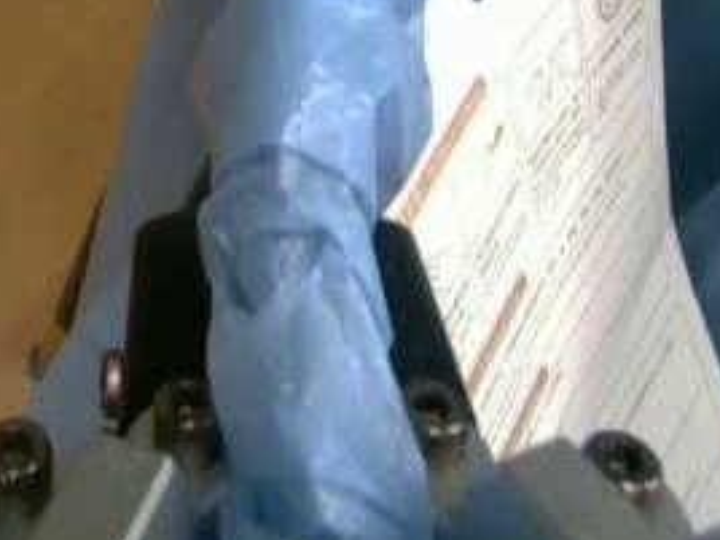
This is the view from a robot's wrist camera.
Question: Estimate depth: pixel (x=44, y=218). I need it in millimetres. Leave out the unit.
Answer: 866

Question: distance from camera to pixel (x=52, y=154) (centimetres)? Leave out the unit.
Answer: 88.8

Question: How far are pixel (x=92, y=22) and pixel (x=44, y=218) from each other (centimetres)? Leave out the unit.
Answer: 19.2

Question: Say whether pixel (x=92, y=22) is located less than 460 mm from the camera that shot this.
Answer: No

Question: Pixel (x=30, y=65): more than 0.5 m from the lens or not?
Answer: Yes

